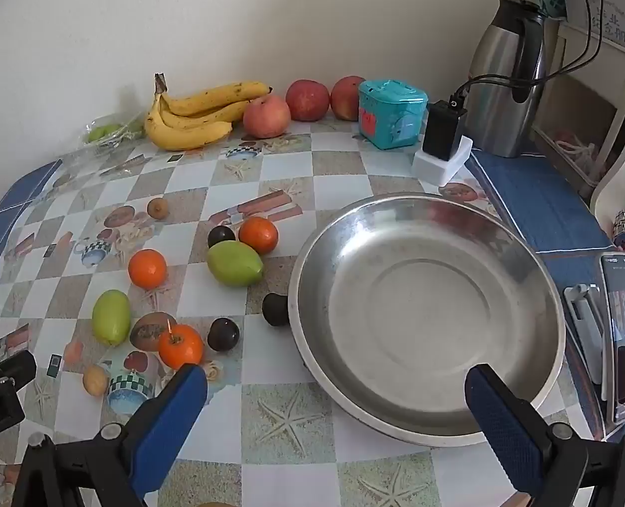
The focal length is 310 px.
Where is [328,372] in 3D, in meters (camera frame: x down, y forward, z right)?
(0.078, 0.189, 0.010)

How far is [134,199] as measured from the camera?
37.1 centimetres

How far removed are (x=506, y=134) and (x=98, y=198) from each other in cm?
64.8

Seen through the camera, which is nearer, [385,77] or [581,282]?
[581,282]

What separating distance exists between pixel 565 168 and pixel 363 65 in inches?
16.87

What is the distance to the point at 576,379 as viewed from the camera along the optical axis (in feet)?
0.594

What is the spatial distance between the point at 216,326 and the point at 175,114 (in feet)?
1.381

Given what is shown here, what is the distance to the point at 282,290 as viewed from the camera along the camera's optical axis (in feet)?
0.875

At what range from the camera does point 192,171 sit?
0.396 metres

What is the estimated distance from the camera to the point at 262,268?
256mm

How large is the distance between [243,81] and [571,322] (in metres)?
0.567

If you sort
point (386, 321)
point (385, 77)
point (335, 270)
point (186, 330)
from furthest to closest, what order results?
1. point (385, 77)
2. point (335, 270)
3. point (386, 321)
4. point (186, 330)

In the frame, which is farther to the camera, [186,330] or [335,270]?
[335,270]

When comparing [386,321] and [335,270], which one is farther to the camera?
[335,270]

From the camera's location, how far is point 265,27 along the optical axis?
427 mm

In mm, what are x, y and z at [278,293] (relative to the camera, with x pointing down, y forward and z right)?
(34, 265, -30)

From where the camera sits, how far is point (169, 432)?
0.072 meters

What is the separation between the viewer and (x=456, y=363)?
21.0 centimetres

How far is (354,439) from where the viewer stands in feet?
0.592

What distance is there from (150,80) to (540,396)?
73.0 centimetres

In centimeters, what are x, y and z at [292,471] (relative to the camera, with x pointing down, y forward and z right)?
(14.5, 16.6, -1.6)

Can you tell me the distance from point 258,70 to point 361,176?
31.5 cm

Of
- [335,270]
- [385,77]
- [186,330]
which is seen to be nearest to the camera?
[186,330]
